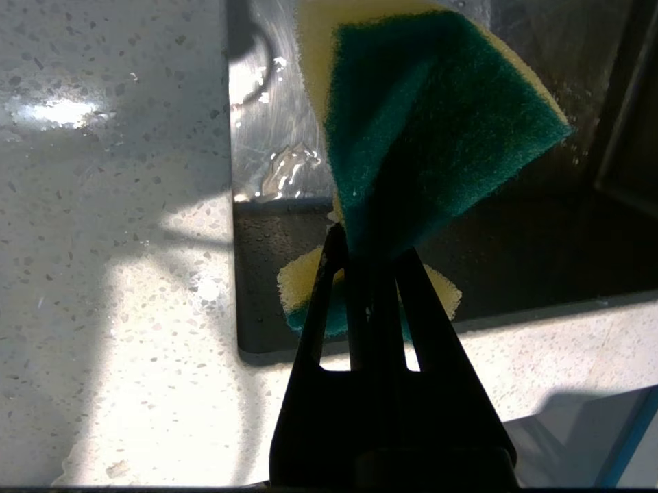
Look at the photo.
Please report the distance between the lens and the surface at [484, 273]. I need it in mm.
about 357 millimetres
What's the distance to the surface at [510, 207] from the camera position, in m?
about 0.486 metres
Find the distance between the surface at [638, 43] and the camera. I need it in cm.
about 47.9 centimetres
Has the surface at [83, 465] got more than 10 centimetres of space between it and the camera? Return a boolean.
true
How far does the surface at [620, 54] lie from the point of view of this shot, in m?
about 0.482 metres
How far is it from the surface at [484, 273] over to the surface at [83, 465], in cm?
about 30.0 centimetres
